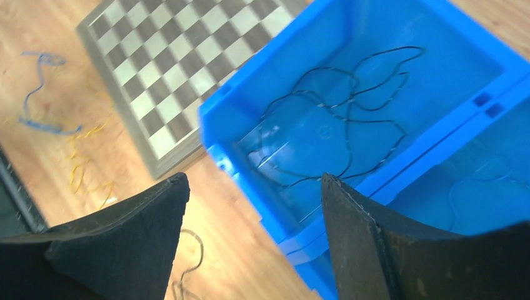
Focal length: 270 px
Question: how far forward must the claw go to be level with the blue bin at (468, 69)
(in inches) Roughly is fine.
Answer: Estimated 4 inches.

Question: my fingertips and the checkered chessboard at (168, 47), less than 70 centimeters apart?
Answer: yes

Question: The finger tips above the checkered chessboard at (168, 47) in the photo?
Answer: No.

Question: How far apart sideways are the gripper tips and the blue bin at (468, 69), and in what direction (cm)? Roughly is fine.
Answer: Just about 17 centimeters to the right.

